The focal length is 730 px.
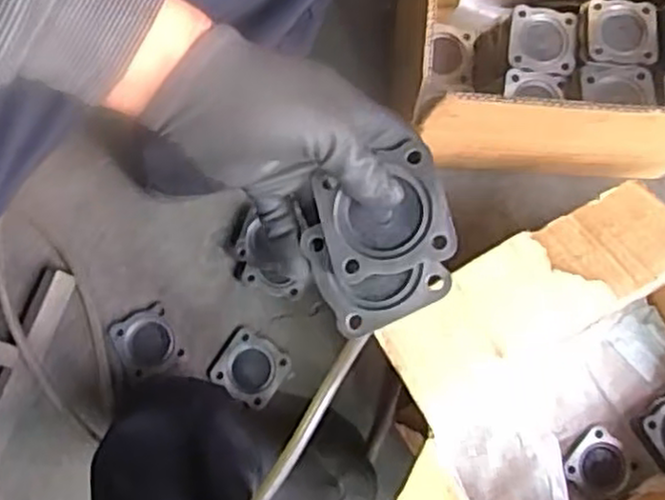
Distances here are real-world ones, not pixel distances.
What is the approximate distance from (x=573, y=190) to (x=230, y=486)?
534 mm

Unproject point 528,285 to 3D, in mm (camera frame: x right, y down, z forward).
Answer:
(175, 31, 664)

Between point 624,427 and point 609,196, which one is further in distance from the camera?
point 624,427

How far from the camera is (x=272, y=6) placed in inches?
16.76

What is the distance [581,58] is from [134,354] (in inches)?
21.90

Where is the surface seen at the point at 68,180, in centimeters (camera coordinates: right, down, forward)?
(-30.8, -8.1, 82.6)

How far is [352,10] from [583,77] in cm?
30.3

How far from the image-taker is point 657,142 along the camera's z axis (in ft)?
2.318

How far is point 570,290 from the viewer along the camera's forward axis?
2.170ft

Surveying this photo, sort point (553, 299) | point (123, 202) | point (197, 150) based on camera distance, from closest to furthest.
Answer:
1. point (197, 150)
2. point (553, 299)
3. point (123, 202)

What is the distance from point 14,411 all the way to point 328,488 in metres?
0.321

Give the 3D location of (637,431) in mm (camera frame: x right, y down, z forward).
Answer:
(324, 193, 798)

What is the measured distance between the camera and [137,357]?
766 mm

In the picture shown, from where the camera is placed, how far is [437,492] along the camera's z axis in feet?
1.944

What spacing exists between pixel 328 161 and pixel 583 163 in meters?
0.506

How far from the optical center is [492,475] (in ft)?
2.444

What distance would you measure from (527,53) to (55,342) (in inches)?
22.51

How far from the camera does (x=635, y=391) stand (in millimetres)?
809

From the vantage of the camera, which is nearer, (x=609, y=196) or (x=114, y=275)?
(x=609, y=196)

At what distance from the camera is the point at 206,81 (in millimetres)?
340

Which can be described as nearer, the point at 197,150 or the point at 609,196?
the point at 197,150

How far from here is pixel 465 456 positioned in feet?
2.460

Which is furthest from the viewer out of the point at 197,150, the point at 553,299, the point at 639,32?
the point at 639,32
